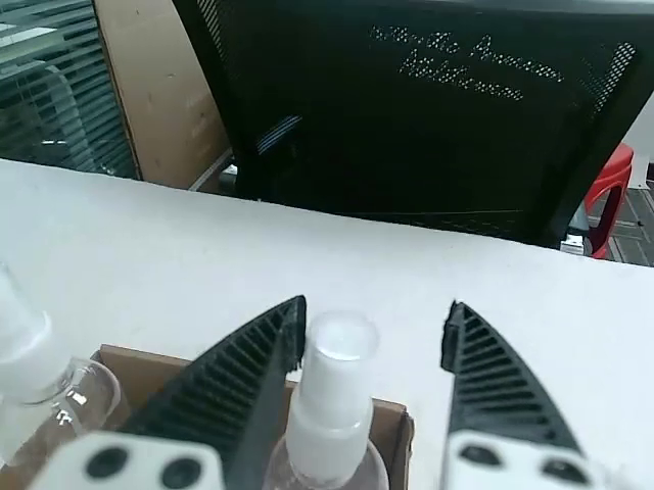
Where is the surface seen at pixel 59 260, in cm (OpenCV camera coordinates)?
(-22.2, 1.3, 37.2)

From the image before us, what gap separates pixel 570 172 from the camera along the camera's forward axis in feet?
1.62

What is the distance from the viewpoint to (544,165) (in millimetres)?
508

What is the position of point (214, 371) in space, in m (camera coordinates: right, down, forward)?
(-0.026, 0.027, 0.099)

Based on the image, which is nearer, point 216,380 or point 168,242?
point 216,380

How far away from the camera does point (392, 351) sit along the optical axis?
0.31 metres

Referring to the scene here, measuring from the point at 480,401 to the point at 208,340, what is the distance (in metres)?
0.26

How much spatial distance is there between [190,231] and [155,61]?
787 millimetres

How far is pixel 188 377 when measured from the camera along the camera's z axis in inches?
3.81

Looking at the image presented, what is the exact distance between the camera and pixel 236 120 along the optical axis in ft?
1.85

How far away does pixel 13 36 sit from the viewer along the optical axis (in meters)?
0.87

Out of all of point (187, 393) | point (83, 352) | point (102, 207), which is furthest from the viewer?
point (102, 207)

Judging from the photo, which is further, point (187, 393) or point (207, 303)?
point (207, 303)

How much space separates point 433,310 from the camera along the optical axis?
347mm

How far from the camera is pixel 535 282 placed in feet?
1.24

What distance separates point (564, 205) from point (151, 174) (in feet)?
3.10

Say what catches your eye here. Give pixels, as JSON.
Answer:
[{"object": "white-topped bottle", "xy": [333, 382]}, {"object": "black chair", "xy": [408, 113]}]

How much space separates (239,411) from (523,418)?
5.3 cm
